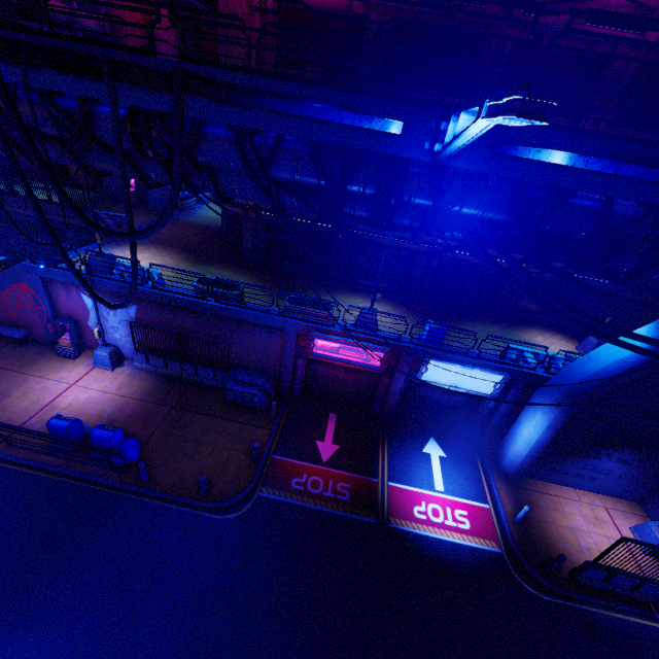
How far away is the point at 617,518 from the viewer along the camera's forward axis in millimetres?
14227

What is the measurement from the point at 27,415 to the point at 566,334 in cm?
2706

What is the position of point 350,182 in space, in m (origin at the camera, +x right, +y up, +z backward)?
(0.41, 2.82, -6.34)

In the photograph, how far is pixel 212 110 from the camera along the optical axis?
509cm

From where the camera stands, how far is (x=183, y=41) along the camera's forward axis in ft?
15.9

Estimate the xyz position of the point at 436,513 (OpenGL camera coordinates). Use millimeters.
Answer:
(4313, -7439, -13336)

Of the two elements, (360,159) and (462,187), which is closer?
(360,159)

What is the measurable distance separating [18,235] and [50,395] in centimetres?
1437

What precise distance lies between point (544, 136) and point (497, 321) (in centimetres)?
1580

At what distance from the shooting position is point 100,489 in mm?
12070

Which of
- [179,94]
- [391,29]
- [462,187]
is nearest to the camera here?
[179,94]

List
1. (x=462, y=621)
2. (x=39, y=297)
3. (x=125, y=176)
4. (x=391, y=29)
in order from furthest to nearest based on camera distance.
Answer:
1. (x=39, y=297)
2. (x=391, y=29)
3. (x=462, y=621)
4. (x=125, y=176)

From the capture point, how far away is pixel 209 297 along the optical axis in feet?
50.4

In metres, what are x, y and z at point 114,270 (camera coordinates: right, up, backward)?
(-10.41, 2.87, -15.98)

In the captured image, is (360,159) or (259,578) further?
(259,578)

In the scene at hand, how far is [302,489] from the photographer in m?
13.3

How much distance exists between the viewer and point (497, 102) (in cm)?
234

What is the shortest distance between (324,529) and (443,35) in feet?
67.1

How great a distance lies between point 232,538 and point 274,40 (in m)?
20.3

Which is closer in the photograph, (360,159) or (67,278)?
(360,159)

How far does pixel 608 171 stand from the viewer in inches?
114

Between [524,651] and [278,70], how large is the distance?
942 inches

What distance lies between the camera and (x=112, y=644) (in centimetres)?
881
